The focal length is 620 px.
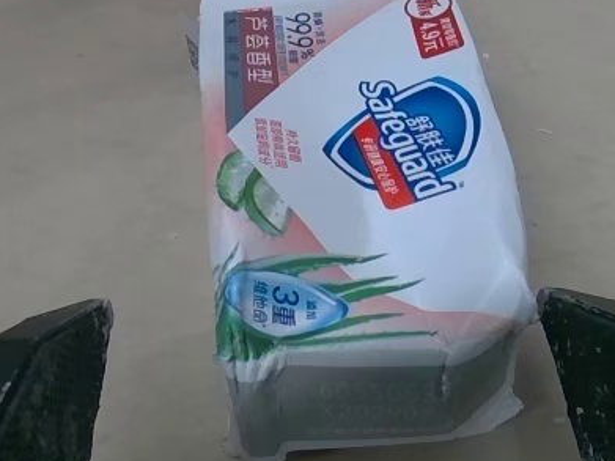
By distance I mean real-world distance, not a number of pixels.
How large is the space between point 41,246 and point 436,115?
0.318 ft

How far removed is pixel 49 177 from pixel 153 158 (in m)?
0.028

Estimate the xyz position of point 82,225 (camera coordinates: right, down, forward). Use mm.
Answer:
(-56, -1, 150)

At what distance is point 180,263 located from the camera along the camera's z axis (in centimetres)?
14.0

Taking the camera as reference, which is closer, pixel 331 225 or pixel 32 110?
pixel 331 225

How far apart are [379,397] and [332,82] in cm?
6.4

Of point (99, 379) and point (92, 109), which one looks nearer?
point (99, 379)

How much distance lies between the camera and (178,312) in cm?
13.1

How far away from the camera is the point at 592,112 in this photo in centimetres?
15.5

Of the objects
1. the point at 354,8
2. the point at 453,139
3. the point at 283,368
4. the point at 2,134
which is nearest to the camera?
the point at 283,368

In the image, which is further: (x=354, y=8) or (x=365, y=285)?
(x=354, y=8)

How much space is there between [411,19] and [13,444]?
4.43 inches

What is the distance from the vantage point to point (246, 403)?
88 millimetres

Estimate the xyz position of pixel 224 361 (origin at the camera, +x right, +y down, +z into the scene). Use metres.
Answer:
(-0.012, 0.018, 0.084)

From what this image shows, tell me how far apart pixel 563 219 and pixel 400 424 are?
6.4cm

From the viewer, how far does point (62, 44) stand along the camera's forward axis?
0.201 meters

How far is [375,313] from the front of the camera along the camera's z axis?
88 mm

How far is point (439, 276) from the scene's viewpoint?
0.092 metres

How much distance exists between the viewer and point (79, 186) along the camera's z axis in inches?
6.24

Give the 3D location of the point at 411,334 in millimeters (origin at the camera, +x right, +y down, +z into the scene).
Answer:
(14, 14, 86)

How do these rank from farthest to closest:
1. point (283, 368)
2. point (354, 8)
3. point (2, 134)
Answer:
point (2, 134), point (354, 8), point (283, 368)

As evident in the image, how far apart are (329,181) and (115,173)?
0.251ft

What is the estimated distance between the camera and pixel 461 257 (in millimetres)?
94
